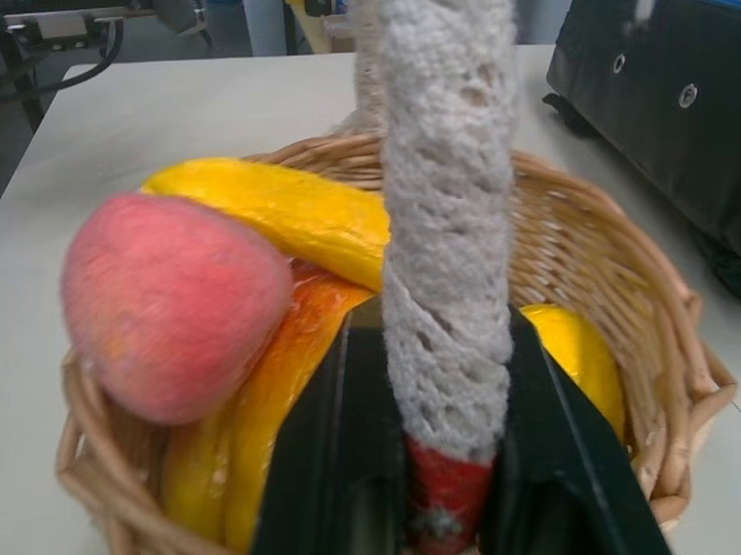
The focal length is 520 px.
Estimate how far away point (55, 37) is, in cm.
21.7
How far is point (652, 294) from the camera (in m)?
0.18
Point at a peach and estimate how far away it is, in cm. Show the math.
Location: (175, 292)
Opposite edges: (71, 245), (250, 357)
Size in the image = √((250 − 71)² + (357 − 245)²) = 211 px
Physical size ≈ 5.2 cm
Depth = focal length × physical size ÷ size in the image = 520 × 5.2 ÷ 211 = 12.8 cm
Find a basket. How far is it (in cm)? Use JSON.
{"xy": [582, 258], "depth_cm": 22.1}
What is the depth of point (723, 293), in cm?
31.7
